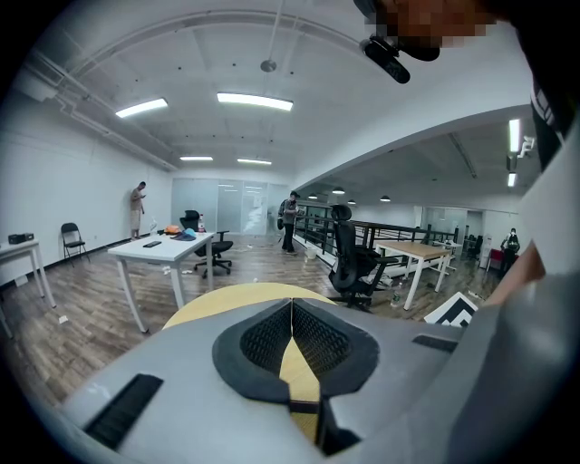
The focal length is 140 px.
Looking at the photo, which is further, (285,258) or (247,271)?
(285,258)

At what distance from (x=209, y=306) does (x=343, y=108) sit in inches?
150.40

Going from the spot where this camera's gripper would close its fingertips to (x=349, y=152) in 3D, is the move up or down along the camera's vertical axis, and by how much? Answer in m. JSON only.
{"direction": "up", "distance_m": 1.581}

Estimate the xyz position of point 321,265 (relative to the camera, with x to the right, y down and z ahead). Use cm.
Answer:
(65.6, 73.9, 291.0)

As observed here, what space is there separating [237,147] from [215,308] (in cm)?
607.5

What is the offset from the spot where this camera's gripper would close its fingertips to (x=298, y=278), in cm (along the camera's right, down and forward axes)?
(11.7, 73.0, 212.8)

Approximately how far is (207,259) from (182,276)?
2.773 ft

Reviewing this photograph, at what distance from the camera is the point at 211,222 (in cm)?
539.9

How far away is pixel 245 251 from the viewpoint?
346.6cm

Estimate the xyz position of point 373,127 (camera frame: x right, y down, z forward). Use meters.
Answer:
(1.296, -1.651, 1.651)

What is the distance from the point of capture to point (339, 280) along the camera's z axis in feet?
4.132

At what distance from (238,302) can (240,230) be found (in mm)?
5680

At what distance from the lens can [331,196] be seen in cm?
647.7

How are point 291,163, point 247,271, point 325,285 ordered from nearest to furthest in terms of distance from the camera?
1. point 325,285
2. point 247,271
3. point 291,163

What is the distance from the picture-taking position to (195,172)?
4914 millimetres

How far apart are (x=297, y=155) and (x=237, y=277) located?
210.00 inches

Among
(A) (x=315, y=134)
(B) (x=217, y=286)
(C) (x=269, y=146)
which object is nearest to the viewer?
(B) (x=217, y=286)

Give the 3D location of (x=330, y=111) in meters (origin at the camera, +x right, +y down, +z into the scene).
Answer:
(0.943, -2.932, 2.609)

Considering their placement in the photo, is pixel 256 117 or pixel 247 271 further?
pixel 256 117

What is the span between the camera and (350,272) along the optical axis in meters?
1.182

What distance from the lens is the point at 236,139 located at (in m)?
4.355

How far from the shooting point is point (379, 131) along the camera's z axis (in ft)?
5.152

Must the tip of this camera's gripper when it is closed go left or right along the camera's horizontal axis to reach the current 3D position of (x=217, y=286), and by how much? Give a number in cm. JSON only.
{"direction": "left", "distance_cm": 105.3}

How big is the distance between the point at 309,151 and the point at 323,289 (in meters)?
4.226

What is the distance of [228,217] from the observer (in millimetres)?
5582

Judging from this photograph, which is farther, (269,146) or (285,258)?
(269,146)

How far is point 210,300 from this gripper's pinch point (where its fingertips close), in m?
0.505
